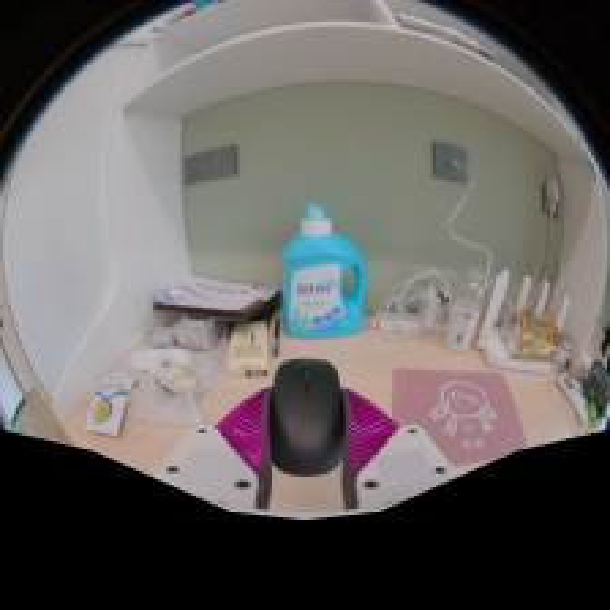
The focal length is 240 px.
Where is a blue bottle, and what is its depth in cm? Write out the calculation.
Pixel: (317, 306)
Opposite edges: (325, 205), (325, 336)
Apparent size = 336 − 205 = 131 px
Physical size ≈ 26.7 cm
Depth = focal length × physical size ÷ apparent size = 240 × 26.7 ÷ 131 = 48.9 cm
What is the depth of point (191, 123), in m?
0.464
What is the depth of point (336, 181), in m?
0.482
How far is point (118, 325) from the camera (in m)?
0.412
